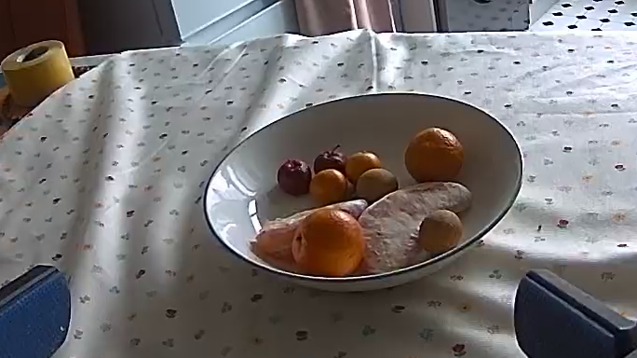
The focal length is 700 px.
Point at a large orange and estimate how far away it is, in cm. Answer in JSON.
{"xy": [328, 238], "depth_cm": 37.9}
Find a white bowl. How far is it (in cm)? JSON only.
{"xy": [240, 199], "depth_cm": 47.1}
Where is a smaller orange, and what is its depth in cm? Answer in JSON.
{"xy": [432, 158], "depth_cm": 45.0}
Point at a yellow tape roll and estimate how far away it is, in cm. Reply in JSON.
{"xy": [38, 69], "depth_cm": 74.2}
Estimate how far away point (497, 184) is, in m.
0.416
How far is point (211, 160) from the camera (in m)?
0.563
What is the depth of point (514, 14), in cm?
222.3
